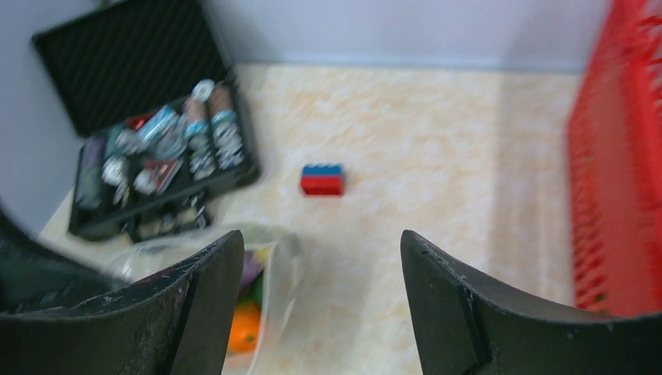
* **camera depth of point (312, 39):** 67.4 centimeters.
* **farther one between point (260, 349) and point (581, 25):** Point (581, 25).
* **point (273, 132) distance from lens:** 62.5 centimeters.
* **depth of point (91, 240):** 56.2 centimeters.
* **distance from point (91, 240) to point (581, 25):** 85.4 centimeters.
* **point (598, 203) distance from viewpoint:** 33.3 centimeters.
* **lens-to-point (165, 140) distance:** 58.3 centimeters.
